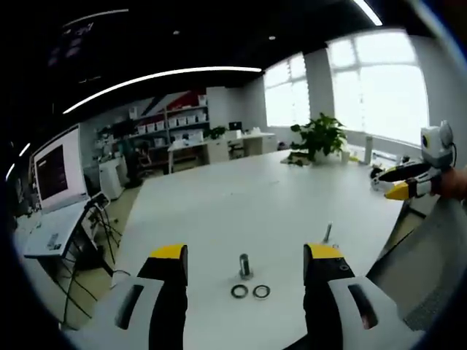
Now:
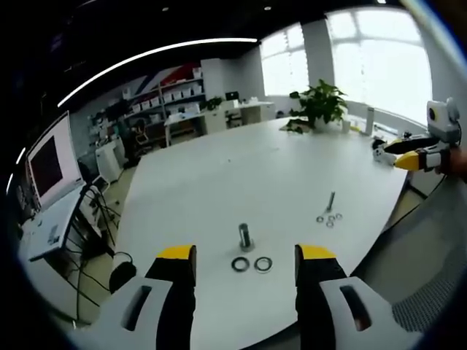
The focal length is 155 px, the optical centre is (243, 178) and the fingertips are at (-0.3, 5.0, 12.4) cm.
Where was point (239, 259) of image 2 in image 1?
[238, 287]
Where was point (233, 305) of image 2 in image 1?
[231, 328]
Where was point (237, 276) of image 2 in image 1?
[236, 303]
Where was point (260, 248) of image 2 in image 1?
[259, 276]
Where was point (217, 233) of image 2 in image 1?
[217, 262]
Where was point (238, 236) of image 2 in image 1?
[239, 266]
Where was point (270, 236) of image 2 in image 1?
[269, 265]
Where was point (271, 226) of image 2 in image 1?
[269, 256]
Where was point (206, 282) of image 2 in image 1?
[206, 307]
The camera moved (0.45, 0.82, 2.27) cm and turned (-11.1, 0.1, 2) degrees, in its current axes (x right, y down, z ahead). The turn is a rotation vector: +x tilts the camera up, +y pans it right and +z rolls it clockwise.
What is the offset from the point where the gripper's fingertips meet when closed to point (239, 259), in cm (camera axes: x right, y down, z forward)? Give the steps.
In image 1: (238, 287)
Lens distortion: too large to triangulate
Estimated depth: about 28.0 cm
Right of the camera: about -0.9 cm
Down from the camera: about 16.3 cm
Offset = (right, down, depth) - fingertips = (-0.9, 16.3, 28.0) - (-0.3, 5.0, 12.4) = (-0.6, 11.3, 15.6) cm
Between the fingers? no
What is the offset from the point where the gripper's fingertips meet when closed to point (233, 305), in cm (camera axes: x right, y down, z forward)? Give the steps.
In image 1: (231, 328)
Lens distortion: too large to triangulate
Estimated depth: about 19.7 cm
Right of the camera: about -1.7 cm
Down from the camera: about 21.6 cm
Offset = (right, down, depth) - fingertips = (-1.7, 21.6, 19.7) - (-0.3, 5.0, 12.4) = (-1.4, 16.6, 7.3) cm
Between the fingers? no
